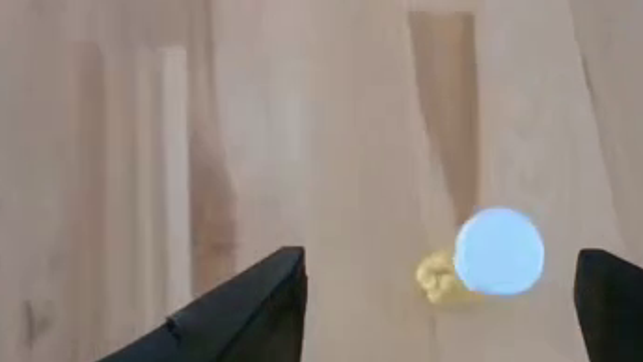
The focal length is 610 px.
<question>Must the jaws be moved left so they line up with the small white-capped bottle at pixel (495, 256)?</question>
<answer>no</answer>
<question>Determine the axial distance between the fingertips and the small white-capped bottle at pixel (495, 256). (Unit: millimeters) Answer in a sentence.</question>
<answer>The small white-capped bottle at pixel (495, 256) lies ahead of the gripper tips, along the gripper axis, by 62 millimeters.</answer>
